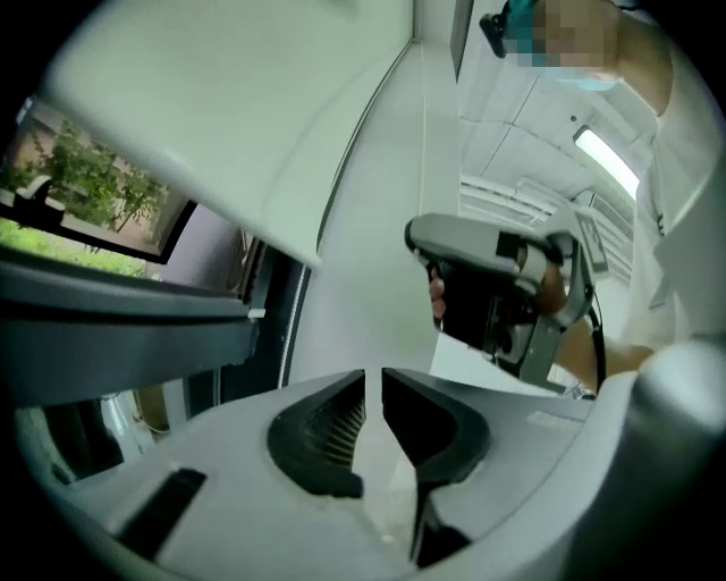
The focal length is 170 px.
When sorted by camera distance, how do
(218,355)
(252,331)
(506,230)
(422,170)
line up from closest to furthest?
(506,230) → (218,355) → (252,331) → (422,170)

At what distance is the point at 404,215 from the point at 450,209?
86 mm

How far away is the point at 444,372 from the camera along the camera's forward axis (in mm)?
1586

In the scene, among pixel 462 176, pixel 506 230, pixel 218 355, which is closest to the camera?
pixel 506 230

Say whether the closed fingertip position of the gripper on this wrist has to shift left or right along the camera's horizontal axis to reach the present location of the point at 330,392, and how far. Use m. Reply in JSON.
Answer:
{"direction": "left", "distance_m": 0.026}

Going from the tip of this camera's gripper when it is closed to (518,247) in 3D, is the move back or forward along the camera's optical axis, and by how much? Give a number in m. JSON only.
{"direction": "back", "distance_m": 0.024}

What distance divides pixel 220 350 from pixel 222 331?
25mm

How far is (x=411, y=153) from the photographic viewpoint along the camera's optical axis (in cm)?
29.6

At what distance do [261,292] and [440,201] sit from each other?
1.105ft

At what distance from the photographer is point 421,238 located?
11.2 cm

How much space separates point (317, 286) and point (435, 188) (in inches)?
11.10

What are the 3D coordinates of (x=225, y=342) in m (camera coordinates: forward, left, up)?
(0.184, 0.187, -0.071)

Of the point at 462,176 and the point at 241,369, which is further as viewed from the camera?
the point at 462,176

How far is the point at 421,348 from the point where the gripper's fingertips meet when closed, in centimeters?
17.1

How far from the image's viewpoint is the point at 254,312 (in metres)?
0.222

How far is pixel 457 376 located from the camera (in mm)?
1561

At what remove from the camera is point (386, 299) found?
10.71 inches

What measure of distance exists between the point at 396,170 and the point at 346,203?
12.1 cm

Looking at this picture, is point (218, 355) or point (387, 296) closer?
point (218, 355)

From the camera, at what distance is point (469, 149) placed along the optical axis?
1286 mm

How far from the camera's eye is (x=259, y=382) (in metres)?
0.249

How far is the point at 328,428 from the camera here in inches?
2.62

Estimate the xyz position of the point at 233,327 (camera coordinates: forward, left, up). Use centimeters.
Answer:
(19.6, 18.2, -5.3)

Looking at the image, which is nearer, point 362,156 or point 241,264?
point 241,264

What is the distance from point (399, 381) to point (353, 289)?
0.207m

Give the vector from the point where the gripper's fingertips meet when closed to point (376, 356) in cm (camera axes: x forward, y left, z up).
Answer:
(15.4, -0.7, -5.7)

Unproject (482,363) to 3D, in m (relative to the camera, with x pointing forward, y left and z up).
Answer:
(1.539, -1.241, -0.804)
